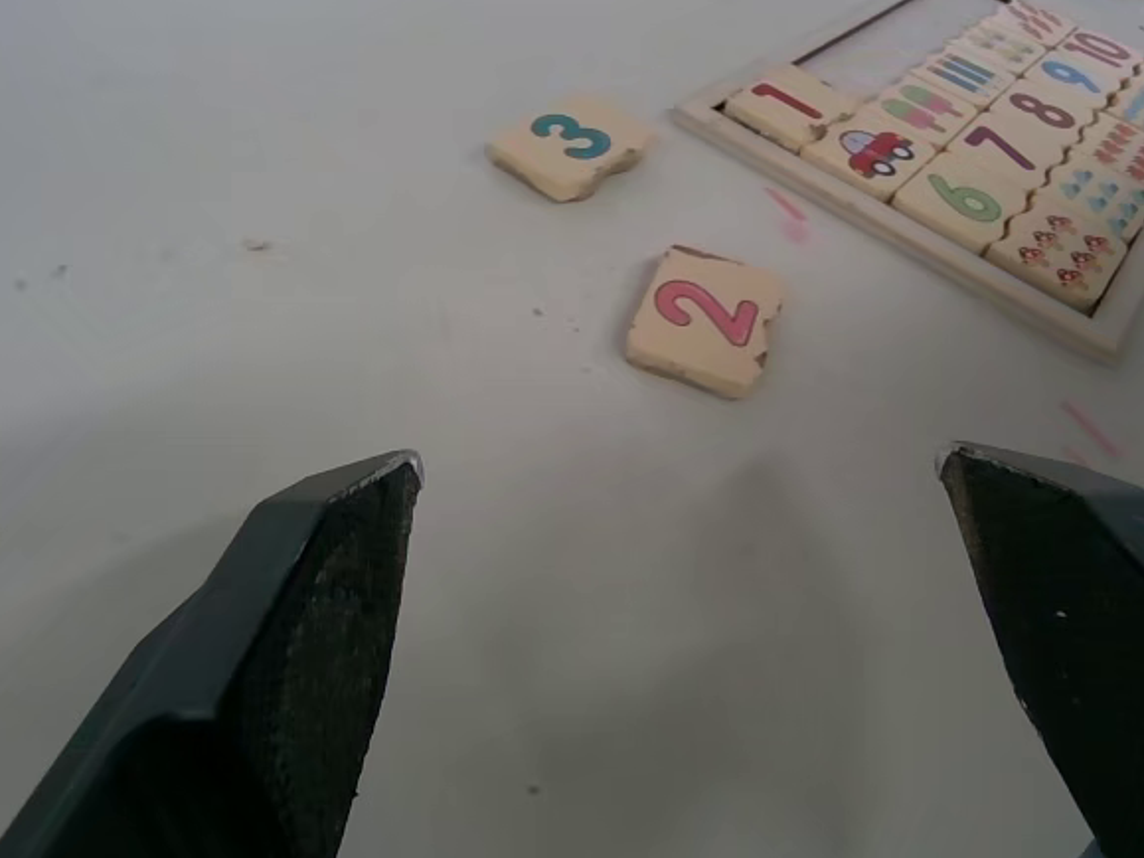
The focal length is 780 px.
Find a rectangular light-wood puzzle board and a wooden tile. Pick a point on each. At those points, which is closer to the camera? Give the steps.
Rectangular light-wood puzzle board: at (1030, 151), depth ≈ 22.7 cm
Wooden tile: at (710, 305), depth ≈ 16.2 cm
Comparison: 16.2 < 22.7
Closer to the camera: wooden tile
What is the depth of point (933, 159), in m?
0.213
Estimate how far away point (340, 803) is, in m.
0.071
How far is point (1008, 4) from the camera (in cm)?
30.4
